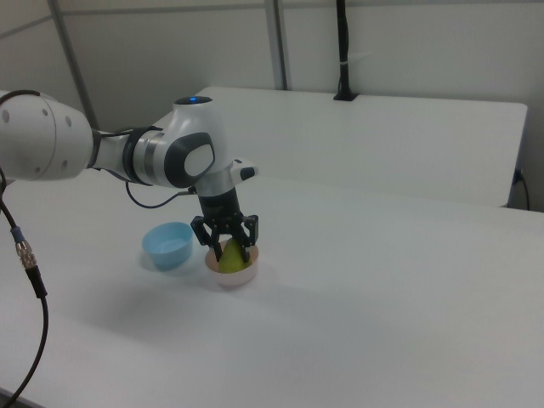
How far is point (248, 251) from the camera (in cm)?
105.8
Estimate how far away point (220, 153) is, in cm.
94.0
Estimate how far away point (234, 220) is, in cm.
102.0
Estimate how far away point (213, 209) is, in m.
0.986
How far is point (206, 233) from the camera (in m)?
1.079
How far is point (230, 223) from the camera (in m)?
1.025
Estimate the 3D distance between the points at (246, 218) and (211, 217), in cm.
7.3
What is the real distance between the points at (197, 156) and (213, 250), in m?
0.275
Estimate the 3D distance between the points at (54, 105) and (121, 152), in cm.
23.0
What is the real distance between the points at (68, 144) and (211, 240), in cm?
45.1
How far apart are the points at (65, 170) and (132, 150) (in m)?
0.211
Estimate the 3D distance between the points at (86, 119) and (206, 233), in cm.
43.4
